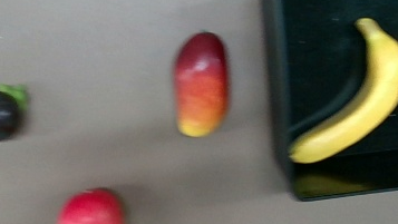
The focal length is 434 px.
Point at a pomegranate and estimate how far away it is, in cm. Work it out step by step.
Position in the image: (91, 223)
Opposite edges: (57, 223), (125, 223)
Size in pixels = 125 - 57 = 68 px
True size: about 8.0 cm
Distance = focal length * true size / size in pixels = 434 * 8.0 / 68 = 51.1 cm
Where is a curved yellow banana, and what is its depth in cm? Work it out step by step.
Position in the image: (360, 98)
Opposite edges: (328, 157), (390, 36)
Size in pixels = sqrt((390 - 328)^2 + (157 - 36)^2) = 136 px
True size: about 16.0 cm
Distance = focal length * true size / size in pixels = 434 * 16.0 / 136 = 51.1 cm
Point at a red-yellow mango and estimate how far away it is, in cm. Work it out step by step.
Position in the image: (202, 84)
Opposite edges: (201, 32), (201, 136)
Size in pixels = 136 - 32 = 104 px
True size: about 12.0 cm
Distance = focal length * true size / size in pixels = 434 * 12.0 / 104 = 50.1 cm
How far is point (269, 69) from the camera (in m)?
0.527
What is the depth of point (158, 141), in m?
0.546
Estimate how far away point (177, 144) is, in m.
0.547
